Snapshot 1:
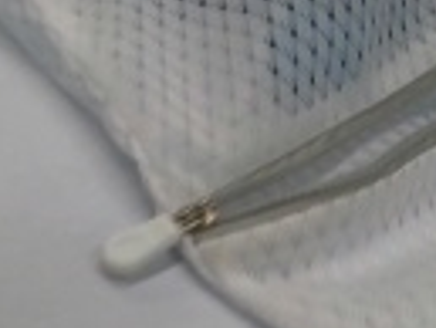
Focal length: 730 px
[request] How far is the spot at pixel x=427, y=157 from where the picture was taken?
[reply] 8.4 inches
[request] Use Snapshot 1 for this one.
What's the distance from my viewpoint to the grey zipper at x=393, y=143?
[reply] 8.4 inches
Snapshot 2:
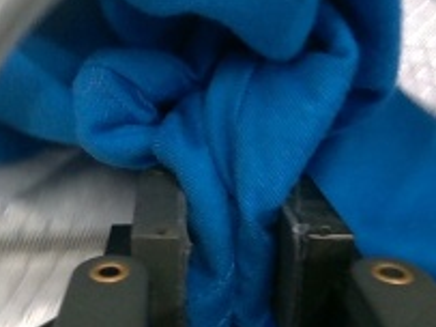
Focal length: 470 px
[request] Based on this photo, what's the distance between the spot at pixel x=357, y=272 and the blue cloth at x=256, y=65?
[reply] 1.8 inches
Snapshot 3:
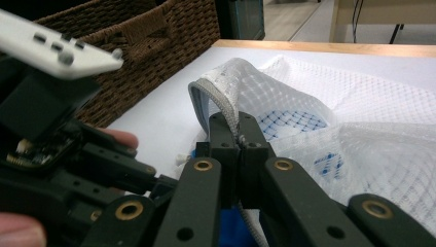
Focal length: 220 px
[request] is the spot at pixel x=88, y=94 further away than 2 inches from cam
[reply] yes
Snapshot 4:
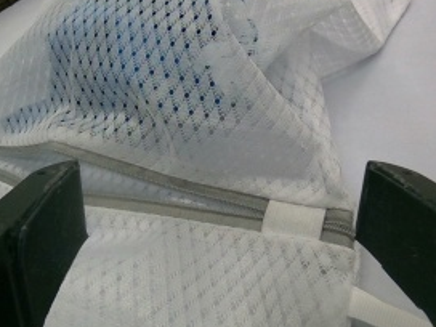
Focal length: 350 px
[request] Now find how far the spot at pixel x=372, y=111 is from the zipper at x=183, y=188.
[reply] 4.6 inches
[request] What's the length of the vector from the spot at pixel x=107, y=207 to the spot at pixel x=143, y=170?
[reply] 1.0 inches
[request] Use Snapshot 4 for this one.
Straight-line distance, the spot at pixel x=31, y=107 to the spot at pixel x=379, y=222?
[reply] 7.3 inches
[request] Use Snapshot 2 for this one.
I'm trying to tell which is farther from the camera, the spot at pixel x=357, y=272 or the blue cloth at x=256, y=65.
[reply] the blue cloth at x=256, y=65
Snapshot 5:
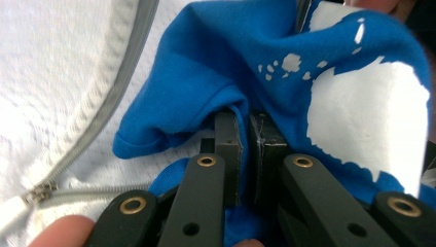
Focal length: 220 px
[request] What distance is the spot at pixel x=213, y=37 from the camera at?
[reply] 3.5 inches
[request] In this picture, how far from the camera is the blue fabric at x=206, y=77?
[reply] 3.7 inches
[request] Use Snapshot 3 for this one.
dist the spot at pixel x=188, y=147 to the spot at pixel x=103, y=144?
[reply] 4.5 inches
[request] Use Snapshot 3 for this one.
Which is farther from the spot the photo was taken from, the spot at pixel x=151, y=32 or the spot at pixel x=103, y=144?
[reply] the spot at pixel x=151, y=32
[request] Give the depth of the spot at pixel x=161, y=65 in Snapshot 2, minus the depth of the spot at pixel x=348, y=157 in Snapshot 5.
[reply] 1.0 inches
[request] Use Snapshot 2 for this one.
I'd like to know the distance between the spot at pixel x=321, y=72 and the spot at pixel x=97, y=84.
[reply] 1.8 inches
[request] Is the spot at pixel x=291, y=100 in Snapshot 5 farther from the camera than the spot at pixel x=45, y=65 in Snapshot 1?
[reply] no
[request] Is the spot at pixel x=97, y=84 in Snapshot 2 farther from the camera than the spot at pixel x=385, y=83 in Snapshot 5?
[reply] yes
